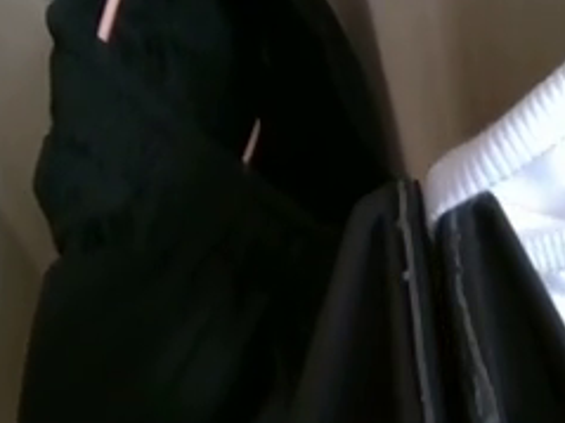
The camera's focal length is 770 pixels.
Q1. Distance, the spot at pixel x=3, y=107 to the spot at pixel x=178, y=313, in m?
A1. about 0.364 meters

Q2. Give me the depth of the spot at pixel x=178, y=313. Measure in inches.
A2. about 11.8 inches

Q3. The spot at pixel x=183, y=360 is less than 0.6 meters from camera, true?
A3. yep

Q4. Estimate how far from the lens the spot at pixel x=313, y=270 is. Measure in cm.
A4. about 34.0 centimeters

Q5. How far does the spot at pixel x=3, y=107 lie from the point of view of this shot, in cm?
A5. about 60.2 centimeters

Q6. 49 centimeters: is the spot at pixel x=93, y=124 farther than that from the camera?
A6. nope

